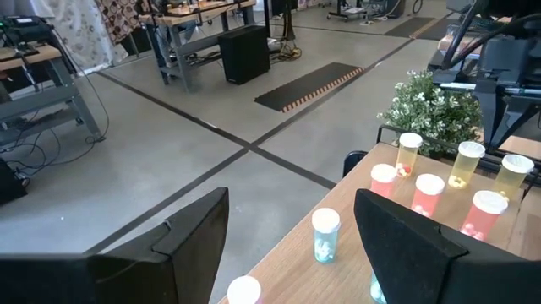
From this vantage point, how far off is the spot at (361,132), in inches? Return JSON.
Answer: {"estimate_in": 88.9}
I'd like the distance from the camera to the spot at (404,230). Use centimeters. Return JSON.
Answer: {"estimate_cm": 7.4}
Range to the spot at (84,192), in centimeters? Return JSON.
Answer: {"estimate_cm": 194.7}
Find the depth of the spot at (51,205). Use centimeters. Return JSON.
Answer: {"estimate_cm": 187.0}
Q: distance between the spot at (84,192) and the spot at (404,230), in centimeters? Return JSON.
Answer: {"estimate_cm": 234.0}
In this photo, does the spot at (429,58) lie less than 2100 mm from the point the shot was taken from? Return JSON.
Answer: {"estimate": false}
